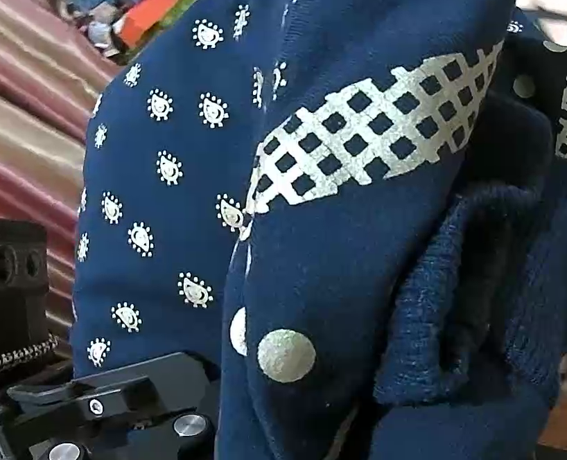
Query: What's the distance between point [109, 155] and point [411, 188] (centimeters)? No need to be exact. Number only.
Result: 12
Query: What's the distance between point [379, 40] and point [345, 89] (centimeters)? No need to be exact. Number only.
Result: 1
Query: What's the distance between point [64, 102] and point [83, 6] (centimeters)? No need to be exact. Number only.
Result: 43
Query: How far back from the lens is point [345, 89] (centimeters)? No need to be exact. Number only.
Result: 7
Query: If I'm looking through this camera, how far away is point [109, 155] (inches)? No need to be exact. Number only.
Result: 6
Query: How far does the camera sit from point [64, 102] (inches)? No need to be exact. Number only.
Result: 64
